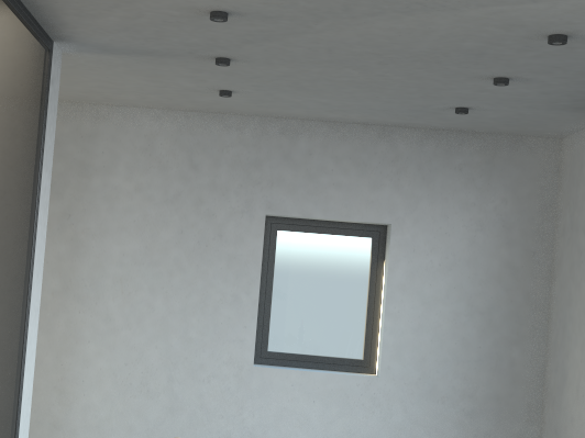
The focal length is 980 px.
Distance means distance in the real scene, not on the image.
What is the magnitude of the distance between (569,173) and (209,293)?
2.62 m

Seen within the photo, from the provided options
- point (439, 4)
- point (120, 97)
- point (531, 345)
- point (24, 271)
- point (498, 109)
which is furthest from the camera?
point (531, 345)

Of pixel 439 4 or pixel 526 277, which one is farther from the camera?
pixel 526 277

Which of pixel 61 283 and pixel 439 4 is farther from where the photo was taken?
pixel 61 283

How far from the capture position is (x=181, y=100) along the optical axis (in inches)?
261

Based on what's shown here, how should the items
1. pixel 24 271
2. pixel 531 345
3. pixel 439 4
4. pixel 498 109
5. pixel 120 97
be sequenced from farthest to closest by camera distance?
pixel 531 345 → pixel 120 97 → pixel 498 109 → pixel 24 271 → pixel 439 4

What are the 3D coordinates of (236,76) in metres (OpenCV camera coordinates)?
(-0.33, -0.83, 5.70)

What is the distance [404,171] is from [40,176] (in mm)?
2990

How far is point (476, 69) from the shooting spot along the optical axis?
5.16 metres

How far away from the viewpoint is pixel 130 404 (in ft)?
22.7

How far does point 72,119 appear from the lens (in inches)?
276

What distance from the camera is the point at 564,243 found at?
6903 millimetres

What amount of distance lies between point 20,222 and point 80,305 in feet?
7.79

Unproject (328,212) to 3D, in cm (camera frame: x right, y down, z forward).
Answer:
(25, -5, 707)

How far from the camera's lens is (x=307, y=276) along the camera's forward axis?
7.25m

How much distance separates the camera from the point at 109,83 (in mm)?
6189

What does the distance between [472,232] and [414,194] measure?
488mm

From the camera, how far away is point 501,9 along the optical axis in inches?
159

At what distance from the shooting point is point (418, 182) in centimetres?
712

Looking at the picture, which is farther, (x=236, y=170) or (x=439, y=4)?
(x=236, y=170)

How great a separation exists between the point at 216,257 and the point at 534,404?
8.13ft

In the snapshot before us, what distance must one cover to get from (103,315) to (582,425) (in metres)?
3.28

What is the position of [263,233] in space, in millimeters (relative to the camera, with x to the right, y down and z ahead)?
(-212, 103, 7039)
